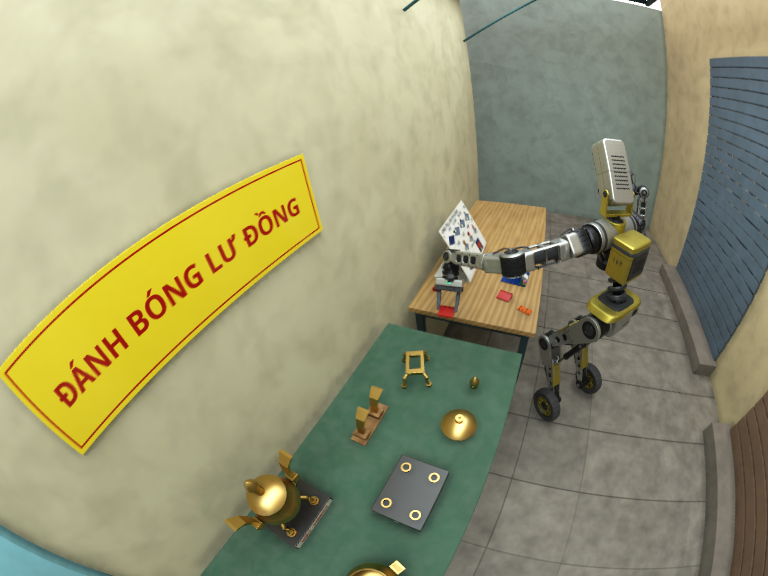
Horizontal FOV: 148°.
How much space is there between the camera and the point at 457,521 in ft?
1.827

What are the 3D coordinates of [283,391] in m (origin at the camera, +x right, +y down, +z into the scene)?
(-0.284, 0.292, 0.770)

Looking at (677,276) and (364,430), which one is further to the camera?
(677,276)

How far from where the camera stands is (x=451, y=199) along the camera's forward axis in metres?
1.814

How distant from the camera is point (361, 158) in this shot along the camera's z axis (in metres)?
0.906

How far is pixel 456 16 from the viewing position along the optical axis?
148.2 cm

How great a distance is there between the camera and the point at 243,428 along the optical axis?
0.646 metres

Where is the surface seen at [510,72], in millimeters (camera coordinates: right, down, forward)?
(1561, -2658, 2745)

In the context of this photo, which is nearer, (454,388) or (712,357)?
(454,388)

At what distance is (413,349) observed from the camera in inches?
41.69

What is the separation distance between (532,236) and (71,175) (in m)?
2.028

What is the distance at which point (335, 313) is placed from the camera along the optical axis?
0.937 m

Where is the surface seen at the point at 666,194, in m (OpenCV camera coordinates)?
(3.405, -1.127, 2.282)

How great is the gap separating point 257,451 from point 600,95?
4361 mm

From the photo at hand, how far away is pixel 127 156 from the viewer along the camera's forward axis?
323 millimetres

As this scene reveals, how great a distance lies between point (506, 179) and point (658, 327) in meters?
2.743

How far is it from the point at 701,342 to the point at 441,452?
2392 mm

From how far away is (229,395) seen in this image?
60.3 cm

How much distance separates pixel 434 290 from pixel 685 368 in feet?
6.922

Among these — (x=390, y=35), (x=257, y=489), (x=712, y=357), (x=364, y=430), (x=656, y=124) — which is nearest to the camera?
(x=257, y=489)

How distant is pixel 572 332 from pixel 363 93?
1277 mm

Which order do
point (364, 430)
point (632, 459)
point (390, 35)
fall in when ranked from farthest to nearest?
1. point (632, 459)
2. point (390, 35)
3. point (364, 430)

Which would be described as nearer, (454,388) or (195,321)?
(195,321)
